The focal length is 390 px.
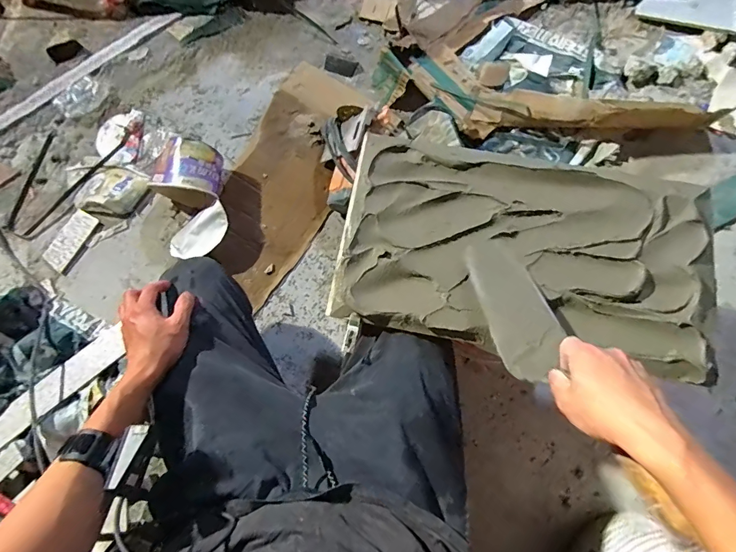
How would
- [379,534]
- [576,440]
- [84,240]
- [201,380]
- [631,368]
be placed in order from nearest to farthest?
1. [631,368]
2. [379,534]
3. [201,380]
4. [576,440]
5. [84,240]

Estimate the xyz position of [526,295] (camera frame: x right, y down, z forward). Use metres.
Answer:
(0.215, 0.027, 0.533)

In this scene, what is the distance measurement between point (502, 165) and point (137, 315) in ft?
1.850

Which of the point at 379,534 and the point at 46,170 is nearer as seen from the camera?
the point at 379,534

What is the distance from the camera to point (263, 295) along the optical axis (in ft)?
2.758

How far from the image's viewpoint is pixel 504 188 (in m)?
0.583

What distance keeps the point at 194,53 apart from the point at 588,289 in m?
1.050

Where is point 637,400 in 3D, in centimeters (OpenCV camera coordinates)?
(23.0, 10.7, 33.5)

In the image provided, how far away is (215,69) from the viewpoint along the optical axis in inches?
38.65

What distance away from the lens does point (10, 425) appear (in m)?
0.763

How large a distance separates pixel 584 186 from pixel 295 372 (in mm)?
610

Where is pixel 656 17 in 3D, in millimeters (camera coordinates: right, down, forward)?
(722, -647, 983)

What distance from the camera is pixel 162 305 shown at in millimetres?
603

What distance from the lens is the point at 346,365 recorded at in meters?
0.574

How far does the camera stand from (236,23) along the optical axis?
101.6 cm

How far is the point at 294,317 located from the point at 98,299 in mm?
426

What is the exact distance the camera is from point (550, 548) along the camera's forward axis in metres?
0.727

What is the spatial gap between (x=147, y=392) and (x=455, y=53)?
0.965 metres

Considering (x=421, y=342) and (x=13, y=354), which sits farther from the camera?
(x=13, y=354)

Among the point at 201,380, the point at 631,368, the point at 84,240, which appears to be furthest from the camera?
the point at 84,240

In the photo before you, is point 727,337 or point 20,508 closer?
point 20,508

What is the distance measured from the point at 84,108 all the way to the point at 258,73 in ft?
1.437

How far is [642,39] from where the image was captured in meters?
0.976
